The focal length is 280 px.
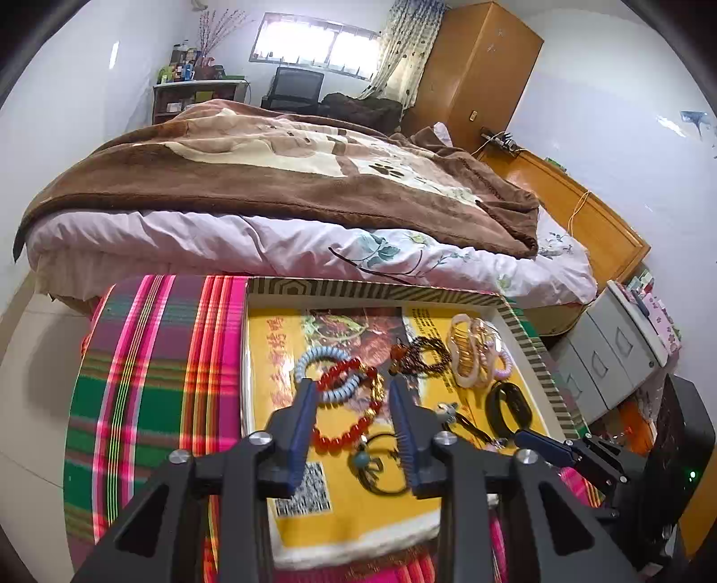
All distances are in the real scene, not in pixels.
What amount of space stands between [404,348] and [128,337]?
0.265 meters

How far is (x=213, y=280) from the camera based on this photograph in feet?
0.872

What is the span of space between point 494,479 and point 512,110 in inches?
98.24

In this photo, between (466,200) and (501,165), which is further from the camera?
(501,165)

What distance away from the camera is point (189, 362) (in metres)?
0.198

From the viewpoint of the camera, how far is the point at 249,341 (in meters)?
0.229

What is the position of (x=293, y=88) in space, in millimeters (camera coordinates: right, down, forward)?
(-532, -1930, 1731)

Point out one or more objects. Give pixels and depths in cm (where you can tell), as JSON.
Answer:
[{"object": "red bead bracelet", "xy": [345, 431]}, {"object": "brown blanket", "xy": [269, 180], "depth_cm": 56.0}, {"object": "blue coil tie", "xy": [322, 354]}]

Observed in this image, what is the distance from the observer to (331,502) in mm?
158

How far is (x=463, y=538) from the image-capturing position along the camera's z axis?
0.041 metres

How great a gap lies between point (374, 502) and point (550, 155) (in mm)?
2070

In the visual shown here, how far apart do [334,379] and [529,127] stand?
7.437ft

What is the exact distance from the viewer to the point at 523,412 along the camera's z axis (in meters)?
0.242

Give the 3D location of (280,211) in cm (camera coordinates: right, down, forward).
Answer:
(-13.9, -18.9, 47.4)

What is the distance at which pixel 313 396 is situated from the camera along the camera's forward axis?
0.107 m

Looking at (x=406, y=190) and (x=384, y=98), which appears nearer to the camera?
(x=406, y=190)

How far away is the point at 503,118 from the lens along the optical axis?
1529 millimetres

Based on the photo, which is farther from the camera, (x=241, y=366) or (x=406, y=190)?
(x=406, y=190)
